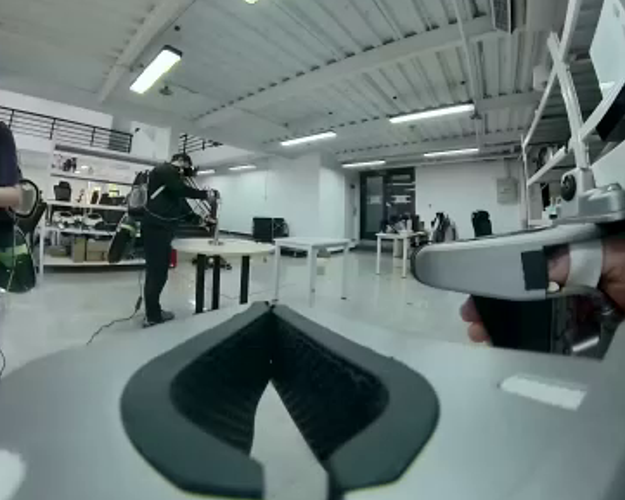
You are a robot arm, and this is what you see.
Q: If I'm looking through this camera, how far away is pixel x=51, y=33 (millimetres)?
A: Roughly 1223 mm.
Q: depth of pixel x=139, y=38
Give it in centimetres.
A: Estimated at 157.8 cm.
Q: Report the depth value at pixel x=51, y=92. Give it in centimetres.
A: Depth: 213.8 cm.
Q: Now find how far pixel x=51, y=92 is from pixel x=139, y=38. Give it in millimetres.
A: They're about 2268 mm apart.
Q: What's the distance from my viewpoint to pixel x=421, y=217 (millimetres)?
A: Looks like 6317 mm.
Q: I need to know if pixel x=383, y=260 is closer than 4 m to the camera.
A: no
